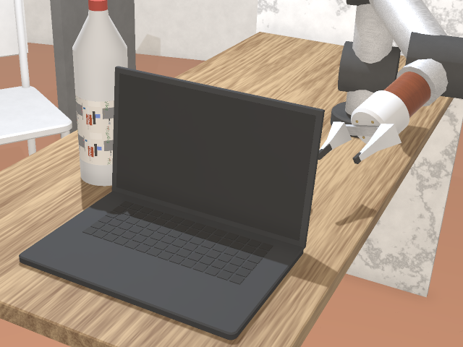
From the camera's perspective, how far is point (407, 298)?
88.12 inches

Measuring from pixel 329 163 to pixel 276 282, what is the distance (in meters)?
0.425

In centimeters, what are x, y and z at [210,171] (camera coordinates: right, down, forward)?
(-3.3, -0.3, 106.1)

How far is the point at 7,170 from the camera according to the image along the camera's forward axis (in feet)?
4.056

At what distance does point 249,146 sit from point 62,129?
1.343 metres

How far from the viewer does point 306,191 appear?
39.26 inches

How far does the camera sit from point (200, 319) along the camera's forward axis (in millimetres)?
867

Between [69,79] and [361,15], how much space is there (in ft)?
5.192

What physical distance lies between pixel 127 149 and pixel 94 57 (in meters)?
0.154

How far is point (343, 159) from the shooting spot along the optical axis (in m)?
1.335

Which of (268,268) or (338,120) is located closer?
(268,268)

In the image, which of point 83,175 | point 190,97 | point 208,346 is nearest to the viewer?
point 208,346

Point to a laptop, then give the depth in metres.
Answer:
(194, 203), 1.092 metres

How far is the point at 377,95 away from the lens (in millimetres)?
1116

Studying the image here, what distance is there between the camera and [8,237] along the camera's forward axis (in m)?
1.041

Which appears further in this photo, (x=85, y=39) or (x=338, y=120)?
(x=338, y=120)

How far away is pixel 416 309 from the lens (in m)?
2.186

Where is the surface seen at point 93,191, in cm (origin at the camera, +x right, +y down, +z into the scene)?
(-23.4, 3.1, 117.9)
